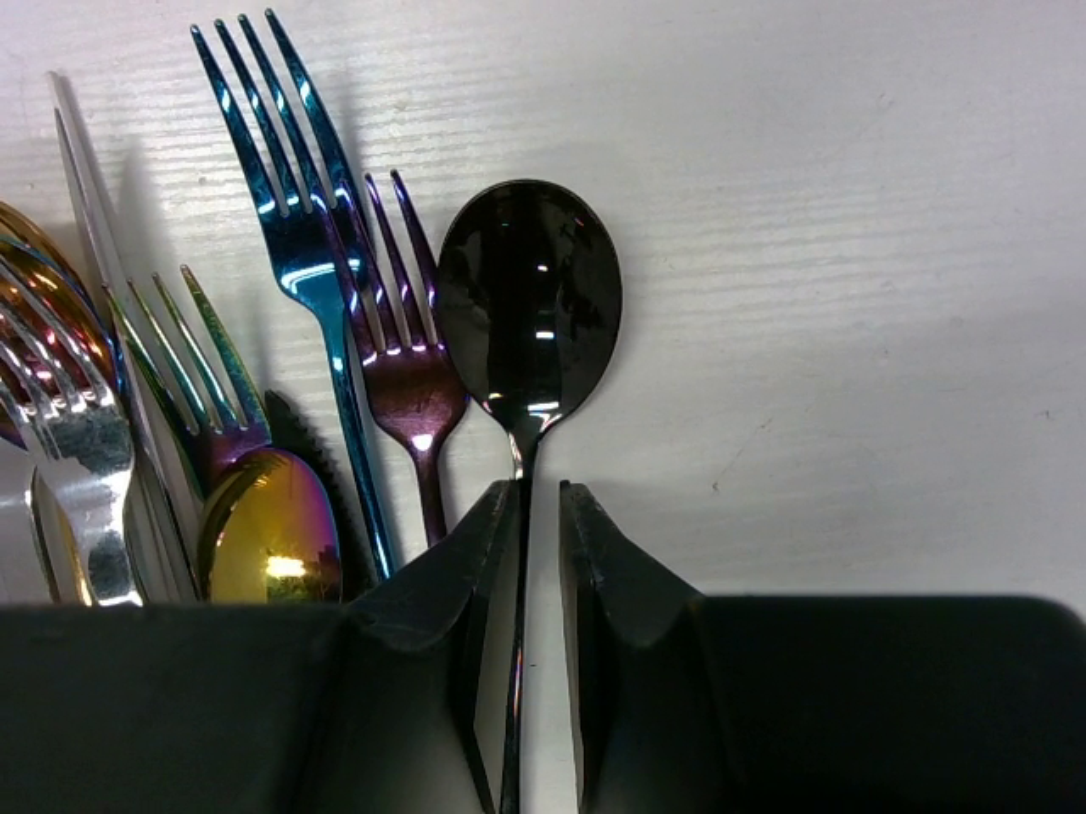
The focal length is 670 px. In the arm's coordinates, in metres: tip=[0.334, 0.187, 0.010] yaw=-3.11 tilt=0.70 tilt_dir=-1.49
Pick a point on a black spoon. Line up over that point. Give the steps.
Black spoon: pixel (530, 306)
Where the gripper would land: (539, 486)
Gap right in the picture: about -0.001 m
Gap up in the picture: about 0.042 m
Picture right, in the arm's axes = (cos(yaw), sin(yaw)) = (cos(-3.11), sin(-3.11)) = (-1.000, -0.032)
Picture up, in the arm's axes = (-sin(yaw), cos(yaw)) = (0.032, -1.000)
Move = gap right * picture right + gap up * picture up = -0.001 * (-1.000, -0.032) + 0.042 * (0.032, -1.000) = (0.002, -0.042) m
Target = tip + move = (0.334, 0.187) + (0.002, -0.042) = (0.336, 0.145) m
Distance to move = sqrt(0.002^2 + (-0.042)^2) = 0.042 m
Lined up already (within 0.02 m)? 0.042 >= 0.02, so no
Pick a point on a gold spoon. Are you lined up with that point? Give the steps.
Gold spoon: pixel (268, 529)
Where the gripper would land: (539, 486)
Gap right in the picture: about -0.060 m
Gap up in the picture: about -0.007 m
Picture right, in the arm's axes = (cos(yaw), sin(yaw)) = (cos(-3.11), sin(-3.11)) = (-1.000, -0.032)
Picture up, in the arm's axes = (-sin(yaw), cos(yaw)) = (0.032, -1.000)
Move = gap right * picture right + gap up * picture up = -0.060 * (-1.000, -0.032) + (-0.007) * (0.032, -1.000) = (0.060, 0.009) m
Target = tip + move = (0.334, 0.187) + (0.060, 0.009) = (0.394, 0.196) m
Distance to move = sqrt(0.060^2 + 0.009^2) = 0.061 m
Lined up (within 0.02 m)? 0.061 >= 0.02, so no
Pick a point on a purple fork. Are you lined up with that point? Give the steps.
Purple fork: pixel (414, 390)
Where the gripper would land: (539, 486)
Gap right in the picture: about -0.027 m
Gap up in the picture: about 0.024 m
Picture right, in the arm's axes = (cos(yaw), sin(yaw)) = (cos(-3.11), sin(-3.11)) = (-1.000, -0.032)
Picture up, in the arm's axes = (-sin(yaw), cos(yaw)) = (0.032, -1.000)
Move = gap right * picture right + gap up * picture up = -0.027 * (-1.000, -0.032) + 0.024 * (0.032, -1.000) = (0.028, -0.023) m
Target = tip + move = (0.334, 0.187) + (0.028, -0.023) = (0.362, 0.164) m
Distance to move = sqrt(0.028^2 + (-0.023)^2) = 0.036 m
Lined up (within 0.02 m)? 0.036 >= 0.02, so no
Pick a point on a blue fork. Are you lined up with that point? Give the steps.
Blue fork: pixel (297, 221)
Where the gripper would land: (539, 486)
Gap right in the picture: about -0.052 m
Gap up in the picture: about 0.062 m
Picture right, in the arm's axes = (cos(yaw), sin(yaw)) = (cos(-3.11), sin(-3.11)) = (-1.000, -0.032)
Picture up, in the arm's axes = (-sin(yaw), cos(yaw)) = (0.032, -1.000)
Move = gap right * picture right + gap up * picture up = -0.052 * (-1.000, -0.032) + 0.062 * (0.032, -1.000) = (0.054, -0.060) m
Target = tip + move = (0.334, 0.187) + (0.054, -0.060) = (0.388, 0.127) m
Distance to move = sqrt(0.054^2 + (-0.060)^2) = 0.081 m
Lined up (within 0.02 m)? 0.081 >= 0.02, so no
